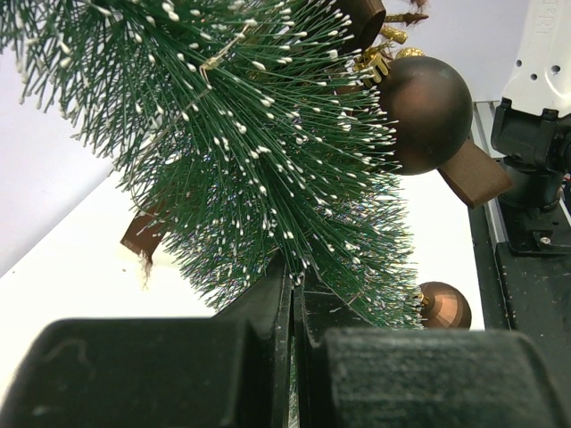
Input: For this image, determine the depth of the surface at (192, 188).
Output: Approximately 123 mm
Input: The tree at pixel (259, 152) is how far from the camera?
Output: Approximately 101 mm
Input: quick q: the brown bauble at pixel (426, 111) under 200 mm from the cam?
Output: Yes
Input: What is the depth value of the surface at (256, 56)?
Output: Approximately 98 mm
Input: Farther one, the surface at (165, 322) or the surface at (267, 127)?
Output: The surface at (267, 127)
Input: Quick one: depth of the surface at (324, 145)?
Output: Approximately 113 mm
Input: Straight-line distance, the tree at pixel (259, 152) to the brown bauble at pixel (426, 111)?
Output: Approximately 70 mm
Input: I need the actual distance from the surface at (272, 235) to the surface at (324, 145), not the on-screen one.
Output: Approximately 35 mm
